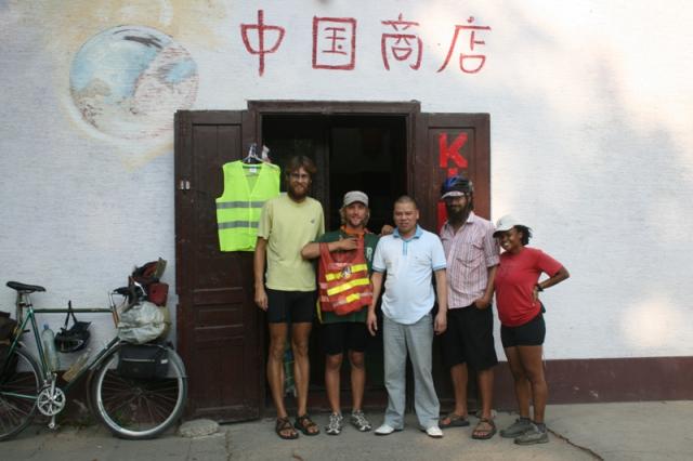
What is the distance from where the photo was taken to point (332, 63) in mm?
5203

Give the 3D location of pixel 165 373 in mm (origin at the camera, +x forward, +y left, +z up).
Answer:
(4648, 1330, -1052)

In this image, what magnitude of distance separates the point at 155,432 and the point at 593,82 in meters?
4.55

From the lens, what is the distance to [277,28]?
516 cm

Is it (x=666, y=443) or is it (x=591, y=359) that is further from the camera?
(x=591, y=359)

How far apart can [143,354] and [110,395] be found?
1.94 feet

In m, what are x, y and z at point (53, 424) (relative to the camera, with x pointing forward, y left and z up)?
(4.66, 2.15, -1.43)

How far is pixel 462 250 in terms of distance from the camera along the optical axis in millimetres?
4738

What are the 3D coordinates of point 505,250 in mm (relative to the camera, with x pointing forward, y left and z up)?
(4797, -1200, -152)

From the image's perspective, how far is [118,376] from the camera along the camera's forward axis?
4781 mm

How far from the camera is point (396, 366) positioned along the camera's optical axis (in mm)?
4695

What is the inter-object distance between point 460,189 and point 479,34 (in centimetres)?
153

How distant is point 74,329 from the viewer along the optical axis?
15.7ft

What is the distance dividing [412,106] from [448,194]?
37.0 inches

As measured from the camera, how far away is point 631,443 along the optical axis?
454cm

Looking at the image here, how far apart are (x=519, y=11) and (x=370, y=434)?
3684 mm

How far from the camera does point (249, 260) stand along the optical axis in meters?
5.03

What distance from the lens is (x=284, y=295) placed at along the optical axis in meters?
4.68

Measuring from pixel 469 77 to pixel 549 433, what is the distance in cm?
292
